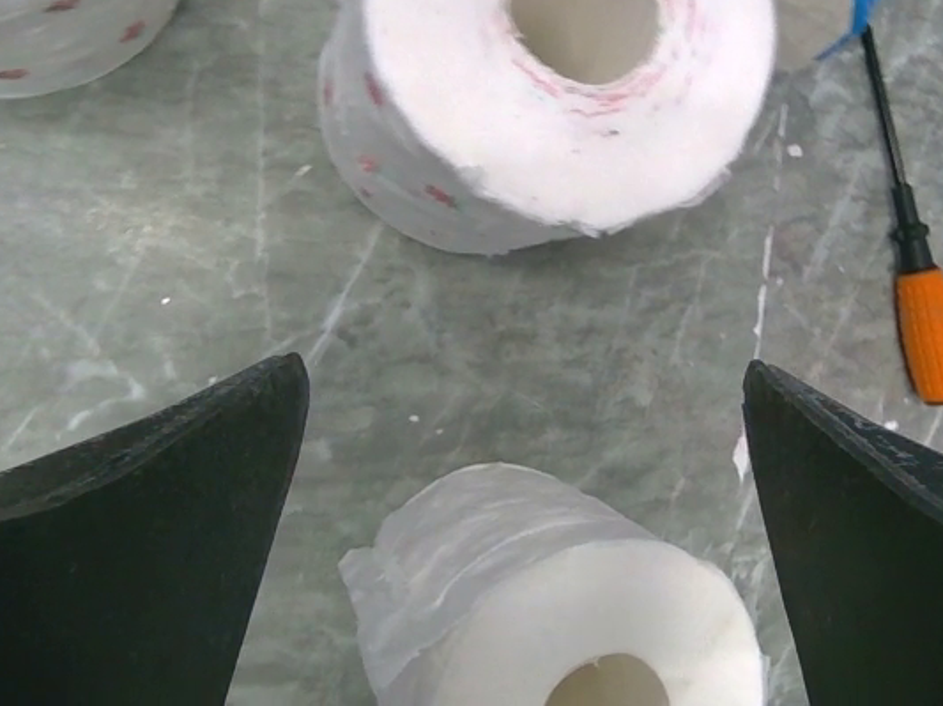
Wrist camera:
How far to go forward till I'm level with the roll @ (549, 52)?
about 8.7cm
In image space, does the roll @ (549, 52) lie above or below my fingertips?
above
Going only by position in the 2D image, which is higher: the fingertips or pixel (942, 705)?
the fingertips
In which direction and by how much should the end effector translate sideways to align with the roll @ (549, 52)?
right by 0.4cm
